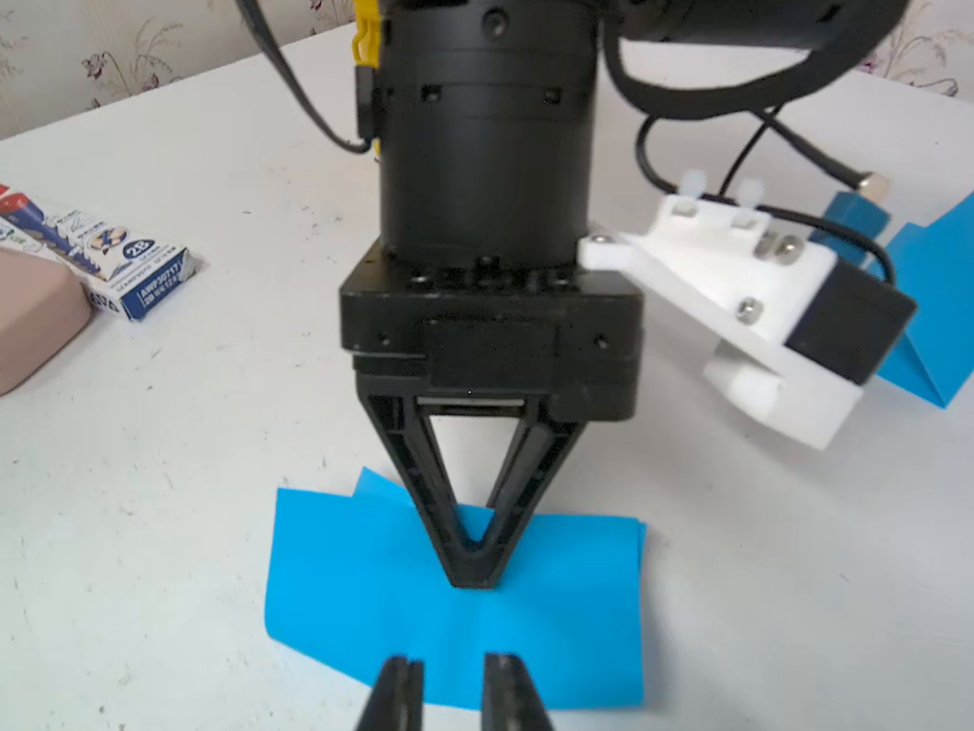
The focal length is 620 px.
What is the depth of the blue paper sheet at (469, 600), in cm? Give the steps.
Actual size ≈ 12.6 cm
Endpoints: (271, 564), (640, 631)
Apparent size = √((640 − 271)² + (631 − 564)²) = 375 px
Depth = focal length × actual size / apparent size = 620 × 12.6 / 375 = 20.8 cm
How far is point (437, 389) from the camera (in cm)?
14.3
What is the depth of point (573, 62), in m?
0.139
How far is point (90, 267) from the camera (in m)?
0.340
